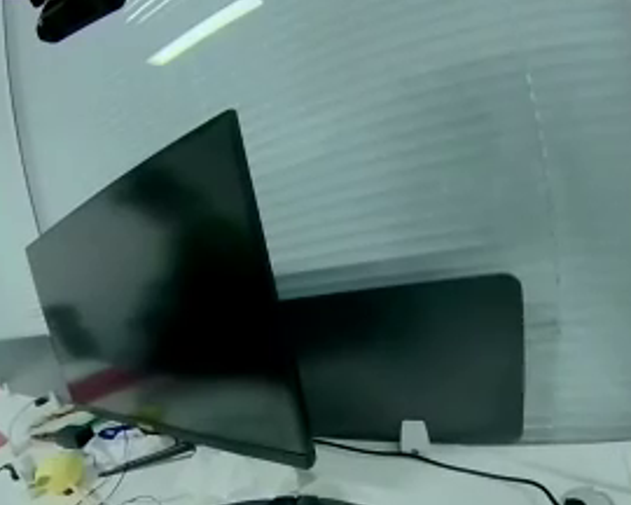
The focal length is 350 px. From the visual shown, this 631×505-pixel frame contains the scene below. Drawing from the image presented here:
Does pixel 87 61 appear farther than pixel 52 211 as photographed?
No

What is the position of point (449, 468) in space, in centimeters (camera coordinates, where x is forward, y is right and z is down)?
(40.4, 18.7, 28.5)

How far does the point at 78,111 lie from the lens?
0.682m

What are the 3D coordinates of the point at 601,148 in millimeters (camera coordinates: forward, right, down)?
(349, 325, -132)

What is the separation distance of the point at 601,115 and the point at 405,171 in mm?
244

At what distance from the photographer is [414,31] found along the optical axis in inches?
16.31

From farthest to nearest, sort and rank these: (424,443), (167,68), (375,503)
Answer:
1. (167,68)
2. (424,443)
3. (375,503)

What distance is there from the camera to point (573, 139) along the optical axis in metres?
0.362

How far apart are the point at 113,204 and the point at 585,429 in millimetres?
705

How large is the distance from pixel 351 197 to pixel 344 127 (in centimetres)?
9.4

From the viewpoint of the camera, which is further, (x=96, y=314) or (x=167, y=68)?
(x=167, y=68)

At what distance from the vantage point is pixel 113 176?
0.665 meters

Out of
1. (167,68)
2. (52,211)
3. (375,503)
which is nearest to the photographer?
(375,503)

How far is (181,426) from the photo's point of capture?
0.430 m

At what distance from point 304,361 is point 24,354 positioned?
1.102m

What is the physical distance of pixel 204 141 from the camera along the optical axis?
1.075 ft

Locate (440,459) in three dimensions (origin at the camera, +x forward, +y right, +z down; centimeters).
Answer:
(42.5, 18.0, 28.3)

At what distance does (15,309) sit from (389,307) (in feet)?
4.246

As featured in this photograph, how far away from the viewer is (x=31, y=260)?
606 mm

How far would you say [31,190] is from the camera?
0.819 metres

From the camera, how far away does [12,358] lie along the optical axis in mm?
1037

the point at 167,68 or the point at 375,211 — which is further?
the point at 167,68

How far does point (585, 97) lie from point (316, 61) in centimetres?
33.3
